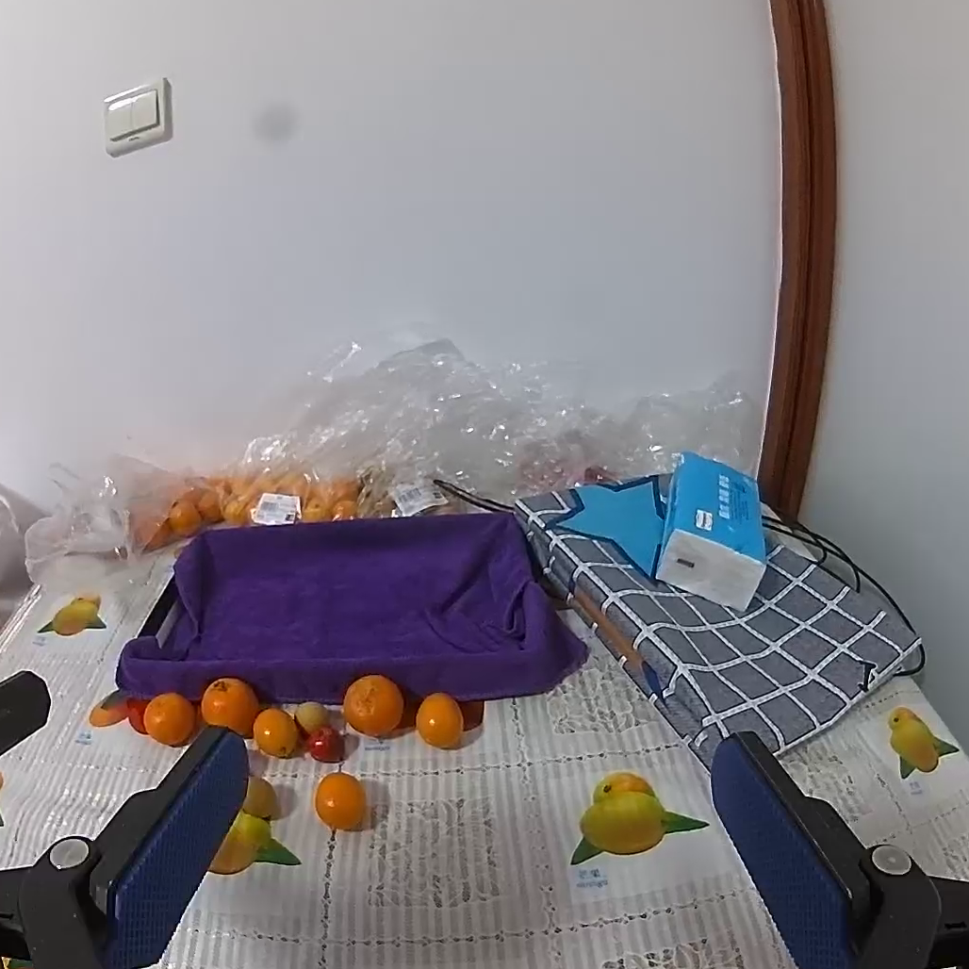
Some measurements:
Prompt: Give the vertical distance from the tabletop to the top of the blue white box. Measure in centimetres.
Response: It reaches 8.7 centimeters.

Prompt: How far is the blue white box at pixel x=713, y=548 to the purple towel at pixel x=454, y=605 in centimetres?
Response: I'd say 22.2 centimeters.

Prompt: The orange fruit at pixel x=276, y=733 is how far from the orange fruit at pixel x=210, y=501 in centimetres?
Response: Around 38.9 centimeters.

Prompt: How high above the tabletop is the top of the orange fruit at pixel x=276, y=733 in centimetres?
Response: Its top is 2.5 centimeters up.

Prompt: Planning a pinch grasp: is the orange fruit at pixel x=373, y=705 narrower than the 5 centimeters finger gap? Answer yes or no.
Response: Yes

